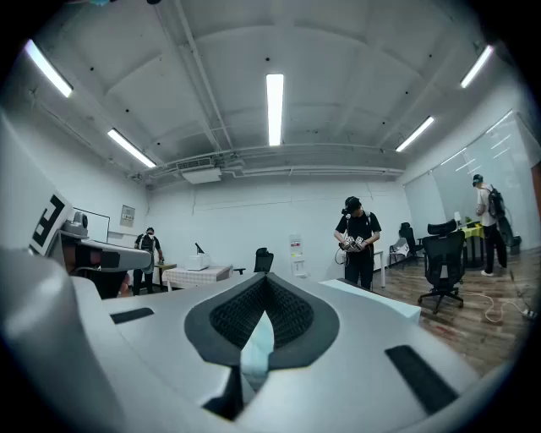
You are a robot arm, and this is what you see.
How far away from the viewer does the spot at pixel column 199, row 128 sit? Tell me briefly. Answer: It's 2.13 m away.
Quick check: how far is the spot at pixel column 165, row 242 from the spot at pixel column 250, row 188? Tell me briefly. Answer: I'd say 2.74 m.
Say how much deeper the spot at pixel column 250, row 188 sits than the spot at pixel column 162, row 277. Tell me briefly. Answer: Just about 1.47 m.
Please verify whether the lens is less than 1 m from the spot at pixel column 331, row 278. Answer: no
